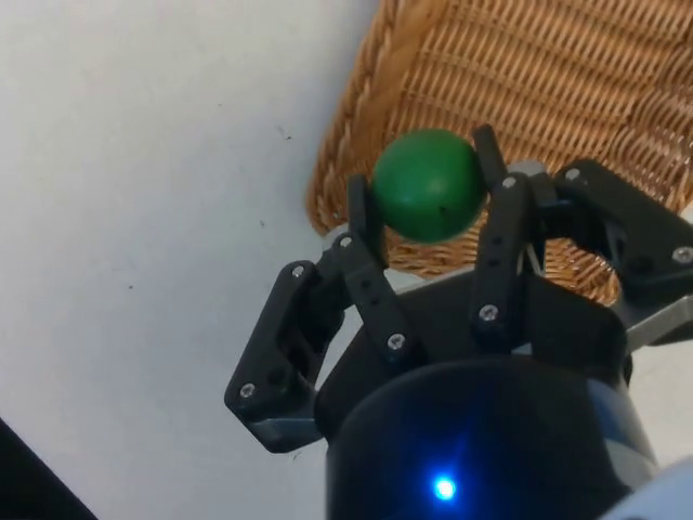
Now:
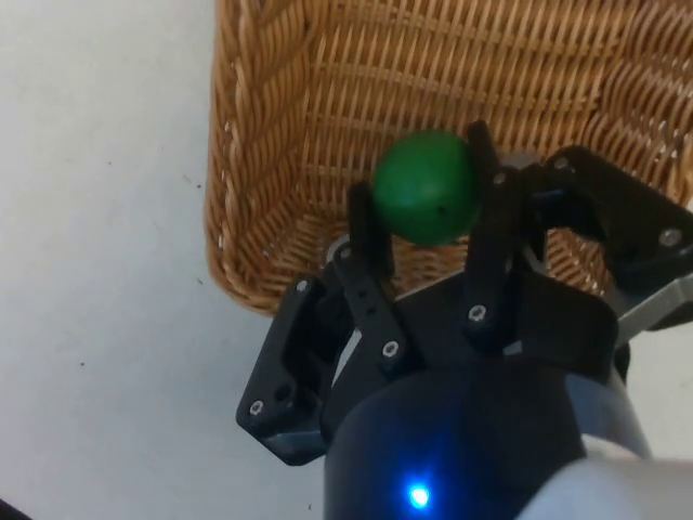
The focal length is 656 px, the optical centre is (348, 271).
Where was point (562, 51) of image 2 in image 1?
[612, 73]
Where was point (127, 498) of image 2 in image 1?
[125, 430]
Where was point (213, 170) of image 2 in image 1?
[341, 115]
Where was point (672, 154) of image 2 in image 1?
[686, 161]
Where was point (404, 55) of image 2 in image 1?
[493, 54]
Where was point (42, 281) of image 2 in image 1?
[121, 202]
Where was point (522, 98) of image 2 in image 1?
[574, 105]
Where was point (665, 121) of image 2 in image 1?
[683, 136]
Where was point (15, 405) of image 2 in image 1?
[50, 321]
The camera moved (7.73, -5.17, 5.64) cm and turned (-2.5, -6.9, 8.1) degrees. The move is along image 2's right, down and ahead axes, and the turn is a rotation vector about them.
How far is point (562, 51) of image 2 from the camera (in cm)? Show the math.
Match in image 1: (612, 73)
Lens distortion: small
Corrected for the turn = (612, 73) rotated by (2.5, 6.9, -8.1) degrees = (678, -15)
Parallax in x = 678 − 562 = 116 px
Pixels from centre = 678 − 348 = 330 px
Depth = (focal length × move right − pixels from centre × move ahead) / parallax = (656 × 7.73 − 330 × 5.64) / 116 = (5070.88 − 1861.2) / 116 = 3209.68 / 116 = 27.7 cm
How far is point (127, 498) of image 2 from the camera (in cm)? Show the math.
Match in image 1: (125, 430)
Lens distortion: small
Corrected for the turn = (125, 430) rotated by (2.5, 6.9, -8.1) degrees = (233, 419)
Parallax in x = 233 − 127 = 106 px
Pixels from centre = 233 − 348 = -115 px
Depth = (focal length × move right − pixels from centre × move ahead) / parallax = (656 × 7.73 − (-115) × 5.64) / 106 = (5070.88 − (-648.6)) / 106 = 5719.48 / 106 = 54.0 cm
